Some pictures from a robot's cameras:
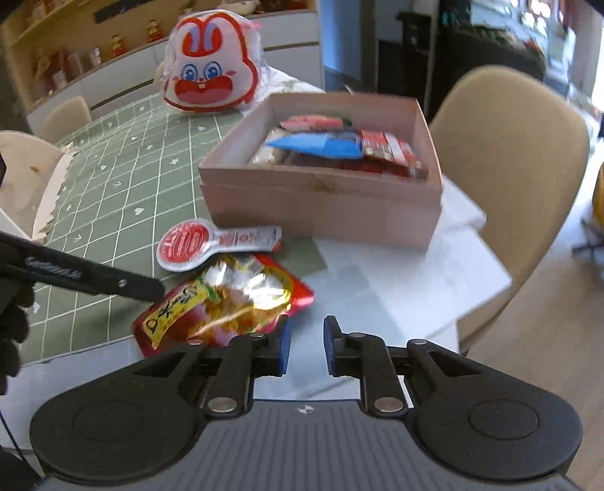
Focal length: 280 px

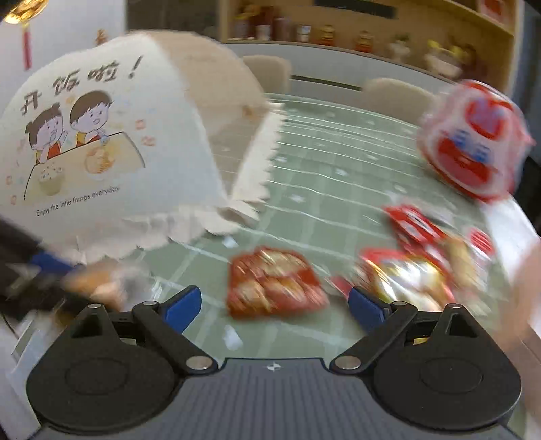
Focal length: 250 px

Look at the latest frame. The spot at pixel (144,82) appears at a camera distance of 22.7 cm.
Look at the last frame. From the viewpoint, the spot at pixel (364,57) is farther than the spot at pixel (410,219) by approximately 71.6 cm.
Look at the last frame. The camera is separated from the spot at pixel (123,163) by 23.4 cm.
